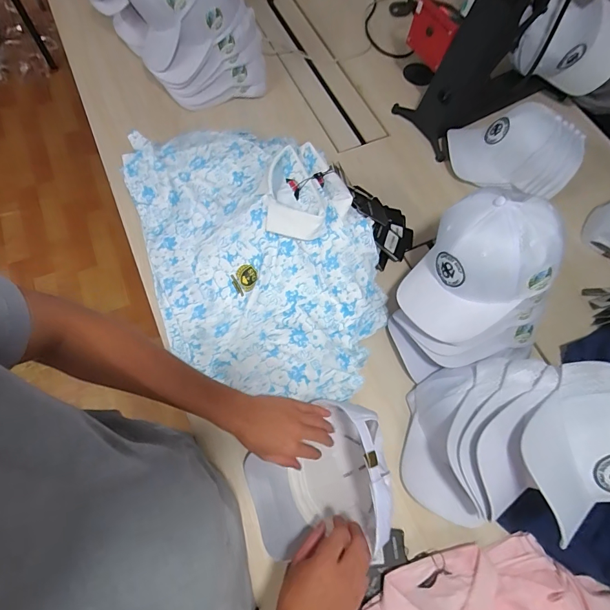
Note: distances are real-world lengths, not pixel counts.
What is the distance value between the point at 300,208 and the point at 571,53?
2.442 feet

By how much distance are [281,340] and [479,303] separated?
1.042 feet

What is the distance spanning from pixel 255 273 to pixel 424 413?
14.89 inches

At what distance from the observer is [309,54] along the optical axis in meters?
1.023

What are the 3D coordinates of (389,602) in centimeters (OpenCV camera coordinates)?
(12.4, 43.8, 56.0)

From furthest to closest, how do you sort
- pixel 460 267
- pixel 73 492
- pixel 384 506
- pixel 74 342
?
1. pixel 460 267
2. pixel 384 506
3. pixel 74 342
4. pixel 73 492

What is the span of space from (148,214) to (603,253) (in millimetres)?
959

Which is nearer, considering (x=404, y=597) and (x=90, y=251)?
(x=404, y=597)

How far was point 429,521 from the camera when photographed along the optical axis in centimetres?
62.7

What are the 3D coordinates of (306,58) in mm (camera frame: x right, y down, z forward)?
(4, -658, 1015)

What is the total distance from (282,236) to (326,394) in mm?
275

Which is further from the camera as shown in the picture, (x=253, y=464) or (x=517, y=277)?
(x=253, y=464)

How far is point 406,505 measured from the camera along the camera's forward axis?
63.9 cm

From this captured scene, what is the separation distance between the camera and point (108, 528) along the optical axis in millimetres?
286

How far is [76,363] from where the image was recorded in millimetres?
406

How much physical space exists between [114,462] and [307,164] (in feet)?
1.789

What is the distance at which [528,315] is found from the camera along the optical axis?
0.621 m

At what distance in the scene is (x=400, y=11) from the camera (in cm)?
108.8

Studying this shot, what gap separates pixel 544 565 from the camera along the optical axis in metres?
0.596

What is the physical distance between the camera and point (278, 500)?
59.6 centimetres

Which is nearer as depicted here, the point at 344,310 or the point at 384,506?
the point at 384,506

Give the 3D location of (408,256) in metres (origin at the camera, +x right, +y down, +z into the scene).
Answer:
(0.222, -0.105, 0.819)

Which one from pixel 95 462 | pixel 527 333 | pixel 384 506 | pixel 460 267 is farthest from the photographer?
pixel 527 333
